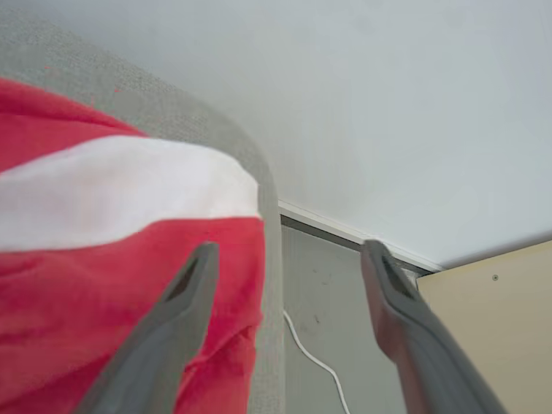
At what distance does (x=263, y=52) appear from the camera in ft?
1.398

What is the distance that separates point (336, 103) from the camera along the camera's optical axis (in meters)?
0.497

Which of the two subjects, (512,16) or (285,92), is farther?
(285,92)

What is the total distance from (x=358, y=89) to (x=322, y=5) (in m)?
0.131

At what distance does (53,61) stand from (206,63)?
0.224 m

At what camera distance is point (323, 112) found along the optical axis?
1.682 feet

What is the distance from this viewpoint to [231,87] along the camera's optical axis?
47.3cm

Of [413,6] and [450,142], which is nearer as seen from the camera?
[413,6]

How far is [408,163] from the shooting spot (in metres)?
0.599

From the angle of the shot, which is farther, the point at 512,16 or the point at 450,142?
the point at 450,142

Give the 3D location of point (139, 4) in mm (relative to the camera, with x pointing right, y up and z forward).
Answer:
(-139, 206, 370)

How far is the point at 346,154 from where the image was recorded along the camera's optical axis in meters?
0.586

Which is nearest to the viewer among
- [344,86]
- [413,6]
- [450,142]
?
[413,6]

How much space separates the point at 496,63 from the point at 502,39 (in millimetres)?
34

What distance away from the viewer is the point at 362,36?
40.7cm

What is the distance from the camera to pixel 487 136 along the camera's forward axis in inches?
21.17

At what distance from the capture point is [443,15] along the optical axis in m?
0.381

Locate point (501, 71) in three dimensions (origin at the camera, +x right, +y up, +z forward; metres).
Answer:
(0.289, 0.174, 0.440)

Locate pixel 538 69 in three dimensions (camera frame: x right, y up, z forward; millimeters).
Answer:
(334, 177, 431)

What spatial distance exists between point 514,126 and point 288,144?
34.5 cm

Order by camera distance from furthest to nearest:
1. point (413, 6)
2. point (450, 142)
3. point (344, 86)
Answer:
1. point (450, 142)
2. point (344, 86)
3. point (413, 6)

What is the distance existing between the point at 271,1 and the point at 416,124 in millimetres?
281

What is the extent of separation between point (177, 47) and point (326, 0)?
6.88 inches
